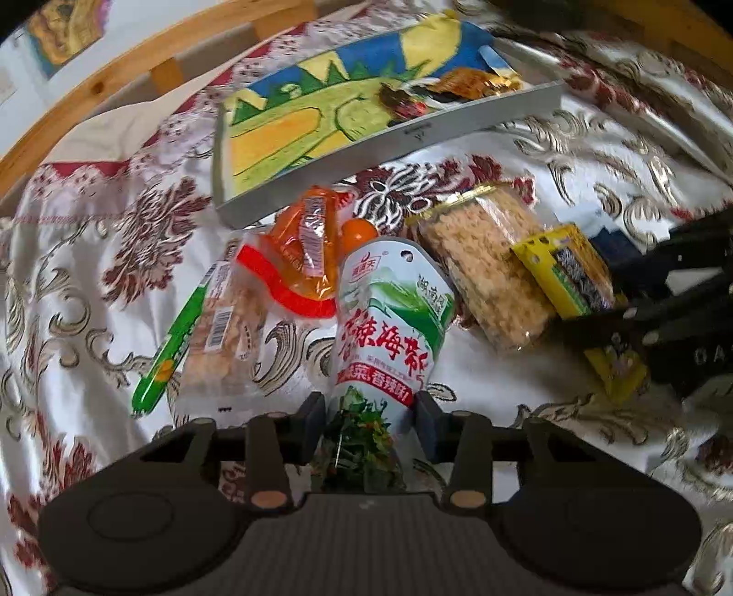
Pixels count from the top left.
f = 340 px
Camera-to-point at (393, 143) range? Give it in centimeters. Roughly 26.1 centimetres from the viewpoint.
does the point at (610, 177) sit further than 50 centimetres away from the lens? No.
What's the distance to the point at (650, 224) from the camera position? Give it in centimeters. I'd say 19.8 centimetres.
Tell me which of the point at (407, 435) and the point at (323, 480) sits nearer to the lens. It's the point at (323, 480).
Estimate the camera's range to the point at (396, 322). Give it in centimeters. Looks like 15.9 centimetres.
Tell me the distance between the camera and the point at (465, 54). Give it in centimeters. Roughly 32.7 centimetres from the viewpoint.
